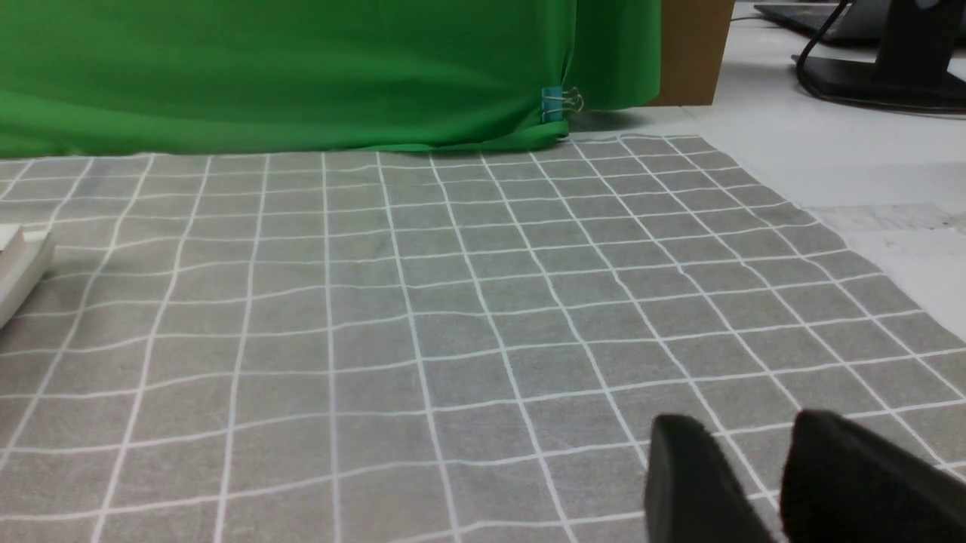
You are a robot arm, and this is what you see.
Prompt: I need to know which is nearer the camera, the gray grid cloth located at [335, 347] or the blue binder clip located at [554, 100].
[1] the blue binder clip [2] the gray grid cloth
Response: [2]

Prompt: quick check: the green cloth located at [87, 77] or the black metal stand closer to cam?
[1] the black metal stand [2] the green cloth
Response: [2]

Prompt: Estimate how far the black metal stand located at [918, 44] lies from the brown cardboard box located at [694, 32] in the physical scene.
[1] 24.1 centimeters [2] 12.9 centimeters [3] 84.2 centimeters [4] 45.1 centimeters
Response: [1]

